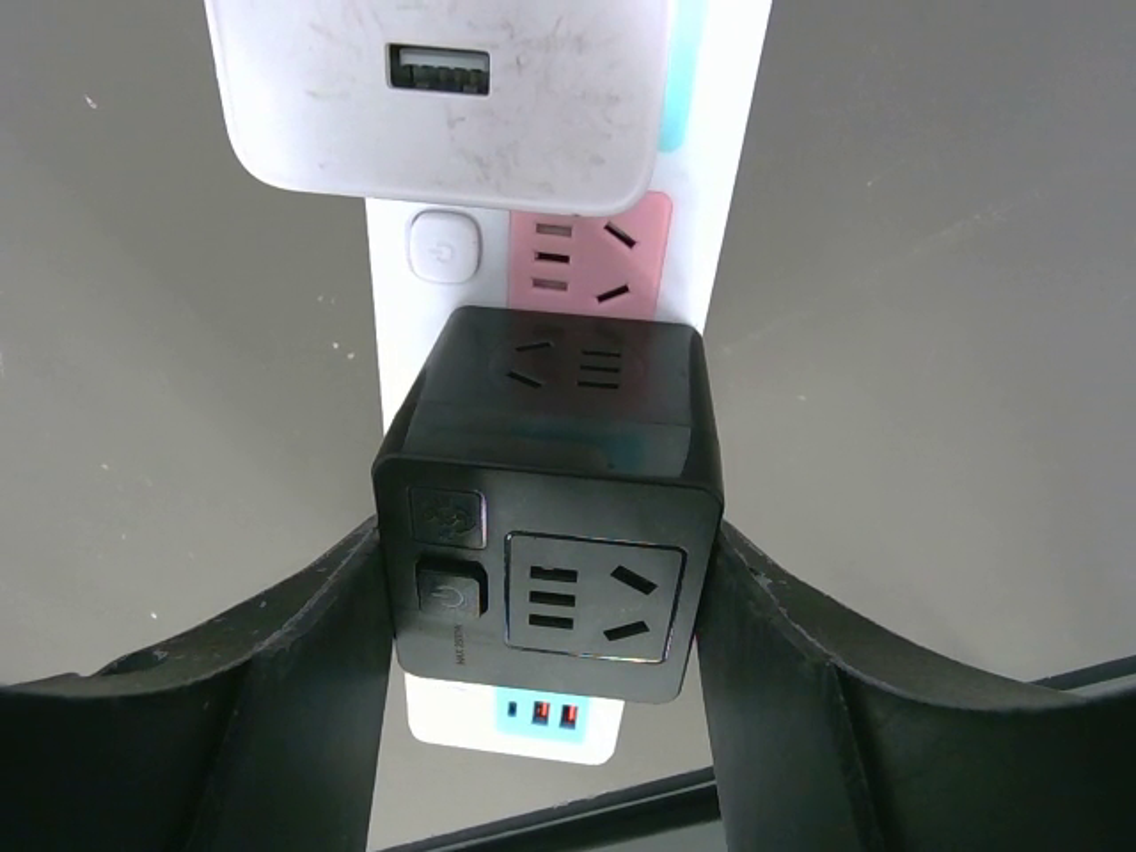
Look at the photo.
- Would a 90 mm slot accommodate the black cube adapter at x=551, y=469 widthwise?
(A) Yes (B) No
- (A)
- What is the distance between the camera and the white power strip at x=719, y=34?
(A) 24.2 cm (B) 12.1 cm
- (B)
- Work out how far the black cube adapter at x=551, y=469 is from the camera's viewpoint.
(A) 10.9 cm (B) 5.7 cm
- (A)
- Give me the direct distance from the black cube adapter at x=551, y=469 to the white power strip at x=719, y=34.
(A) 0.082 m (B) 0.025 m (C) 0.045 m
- (A)
